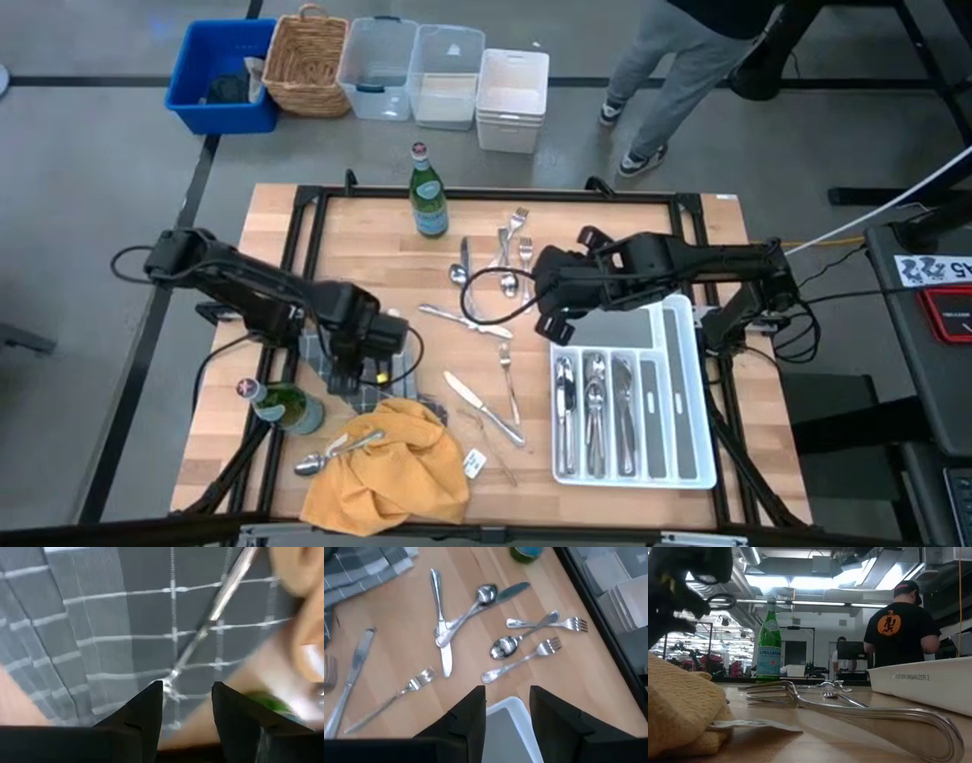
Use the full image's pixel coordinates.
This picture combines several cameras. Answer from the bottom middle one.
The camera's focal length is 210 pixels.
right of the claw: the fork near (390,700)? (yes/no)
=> no
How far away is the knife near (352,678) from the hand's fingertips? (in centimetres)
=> Approximately 33.9 cm.
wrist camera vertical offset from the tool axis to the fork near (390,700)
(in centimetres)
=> Looks like 13.1 cm down.
